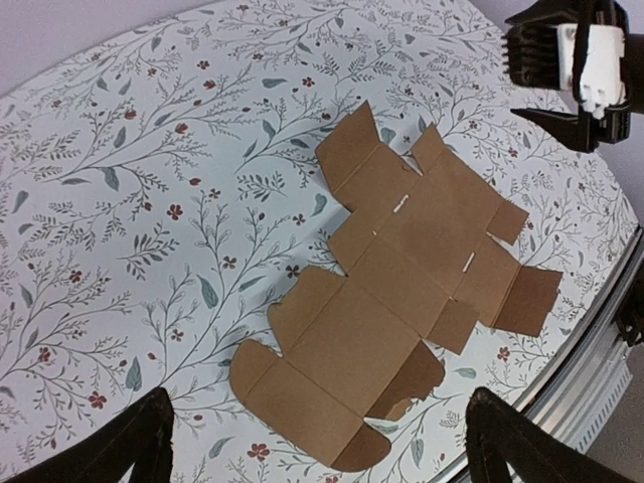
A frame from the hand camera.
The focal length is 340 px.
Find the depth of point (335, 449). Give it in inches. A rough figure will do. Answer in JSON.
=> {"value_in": 11}
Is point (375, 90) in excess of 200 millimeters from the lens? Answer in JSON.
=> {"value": true}
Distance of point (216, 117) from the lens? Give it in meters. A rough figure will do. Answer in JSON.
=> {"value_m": 0.38}
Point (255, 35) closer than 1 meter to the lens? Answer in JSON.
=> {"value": true}
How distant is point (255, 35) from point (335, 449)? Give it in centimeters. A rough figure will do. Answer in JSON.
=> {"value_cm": 52}
